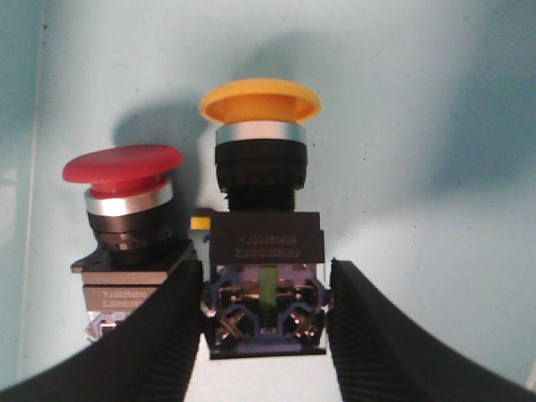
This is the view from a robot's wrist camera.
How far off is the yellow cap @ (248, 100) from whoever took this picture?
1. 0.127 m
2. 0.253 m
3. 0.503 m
1.
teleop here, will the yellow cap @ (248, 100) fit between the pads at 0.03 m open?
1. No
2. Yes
2.
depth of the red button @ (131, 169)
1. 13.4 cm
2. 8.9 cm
1.
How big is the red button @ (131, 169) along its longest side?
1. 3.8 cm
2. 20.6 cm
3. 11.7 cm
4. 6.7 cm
1.
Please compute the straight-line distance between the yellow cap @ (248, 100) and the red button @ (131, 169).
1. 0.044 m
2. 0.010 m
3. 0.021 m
1.
